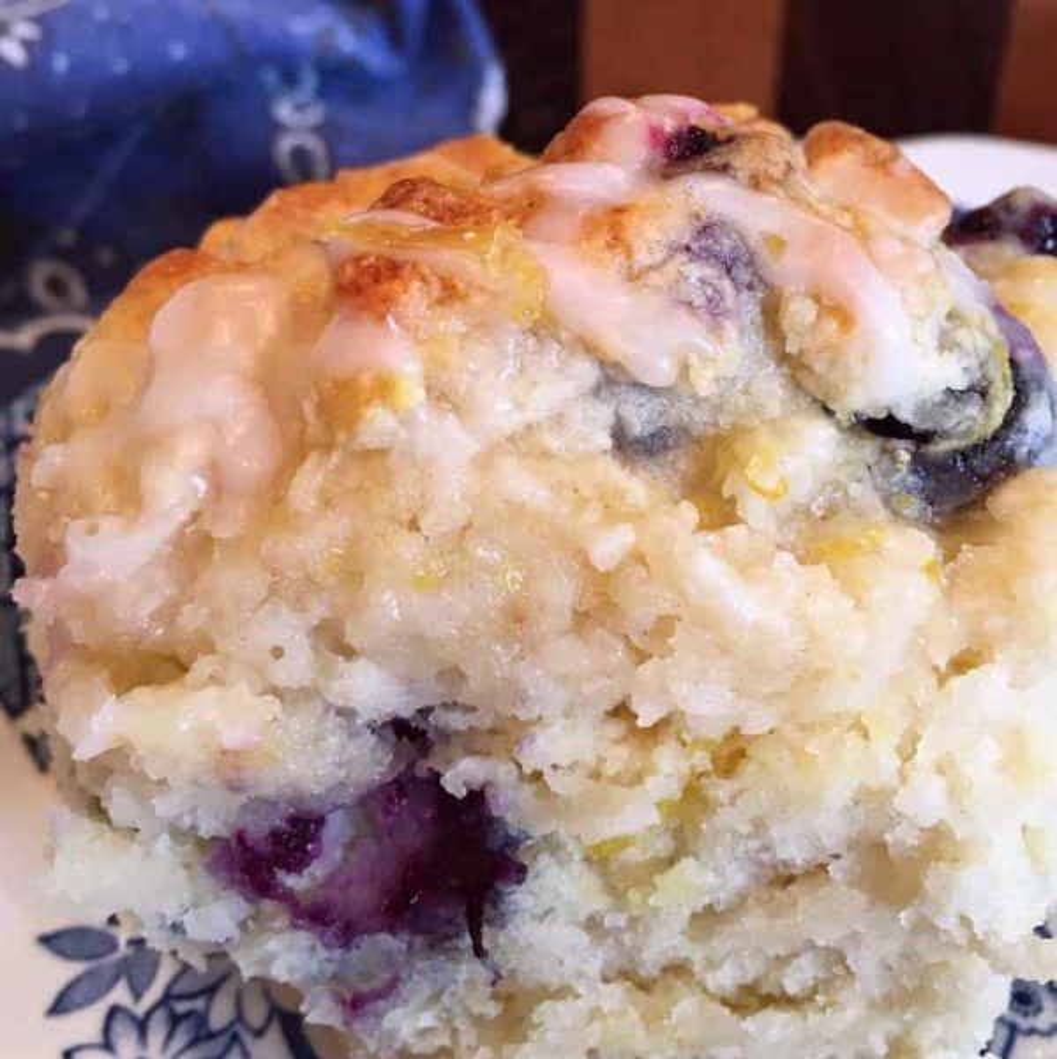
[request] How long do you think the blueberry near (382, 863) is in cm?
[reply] around 1.7cm
